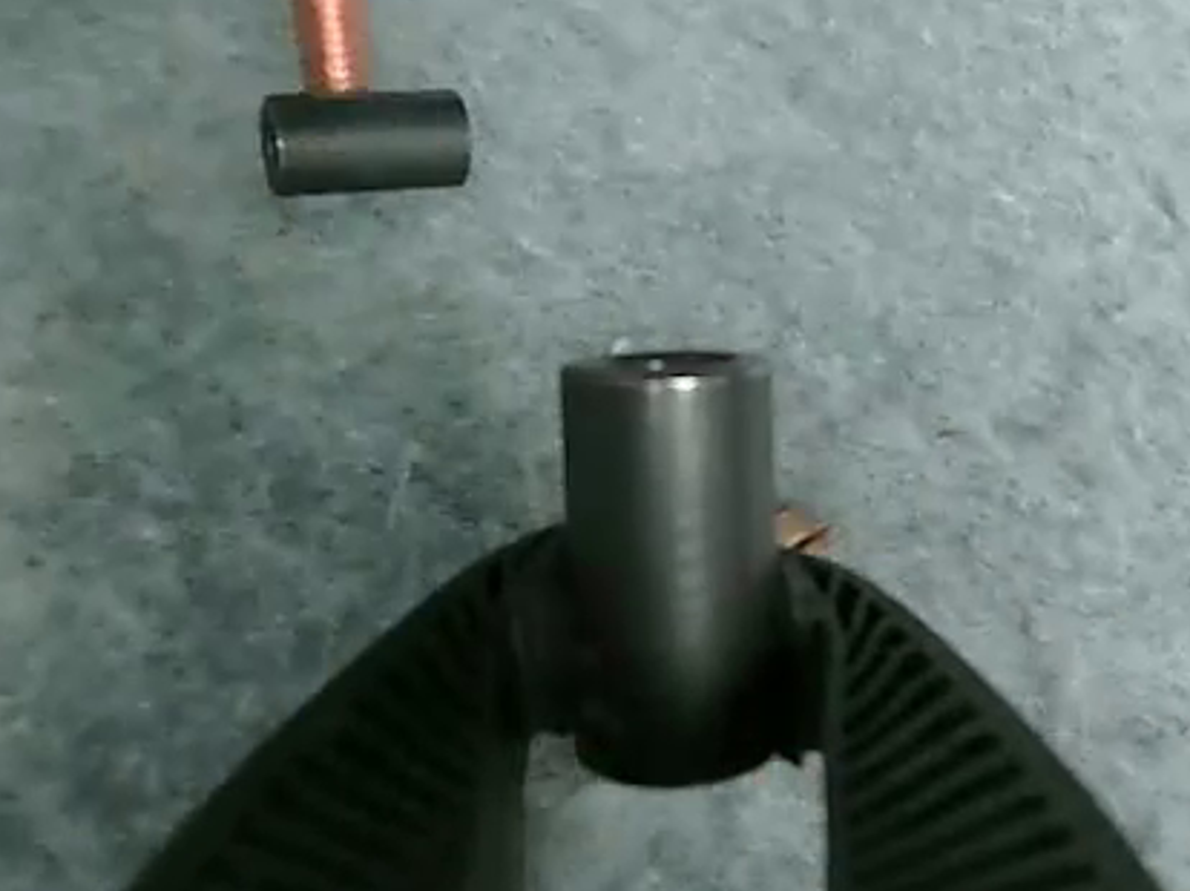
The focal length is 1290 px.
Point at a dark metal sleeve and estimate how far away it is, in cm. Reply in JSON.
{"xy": [671, 490], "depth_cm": 11.2}
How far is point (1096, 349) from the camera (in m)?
0.273
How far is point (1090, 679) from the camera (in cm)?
22.2
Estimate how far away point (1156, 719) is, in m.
0.223
